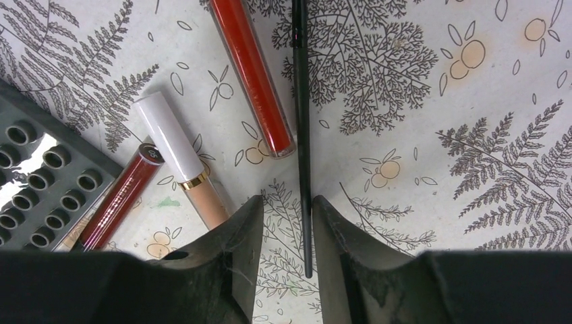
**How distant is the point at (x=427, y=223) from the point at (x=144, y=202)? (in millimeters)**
About 152 mm.

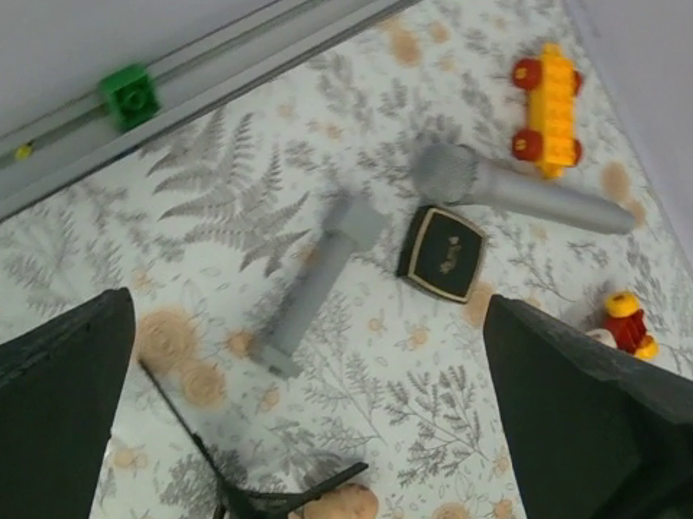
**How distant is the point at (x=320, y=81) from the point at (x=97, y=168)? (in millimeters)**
About 179 mm.

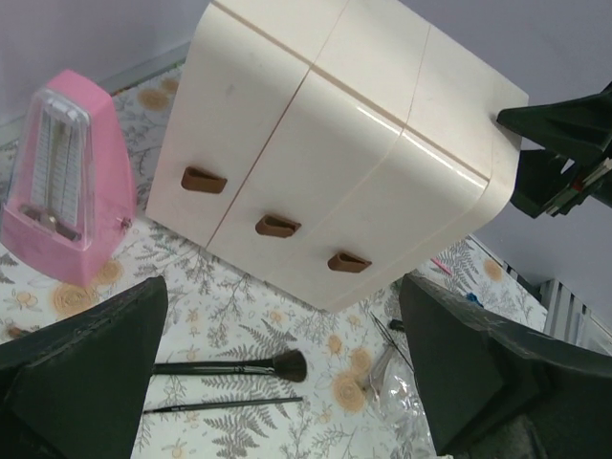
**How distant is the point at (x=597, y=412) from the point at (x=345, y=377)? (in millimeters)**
About 454 mm.

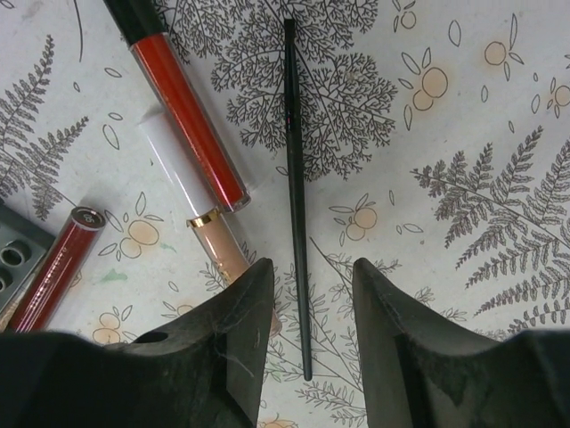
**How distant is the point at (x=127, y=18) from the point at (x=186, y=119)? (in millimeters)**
About 36 mm.

